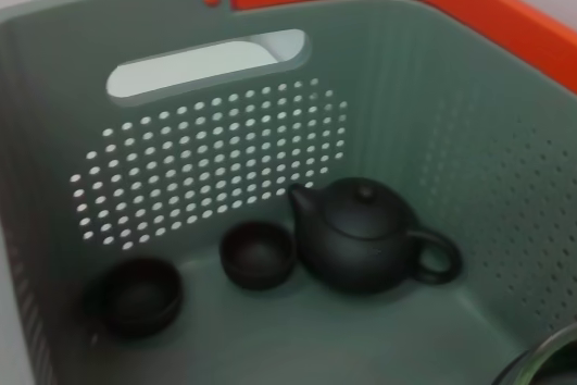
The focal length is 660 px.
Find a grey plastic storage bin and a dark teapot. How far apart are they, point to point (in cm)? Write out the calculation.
Grey plastic storage bin: at (525, 143), depth ≈ 34.3 cm
Dark teapot: at (361, 237), depth ≈ 40.0 cm
Difference across the image ≈ 10.2 cm
Depth difference = 40.0 − 34.3 = 5.7 cm
Distance = √(difference across the image² + depth difference²) = √(10.2² + 5.7²) = 11.7 cm
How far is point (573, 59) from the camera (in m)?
0.311
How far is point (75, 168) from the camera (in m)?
0.345
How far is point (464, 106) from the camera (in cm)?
37.4
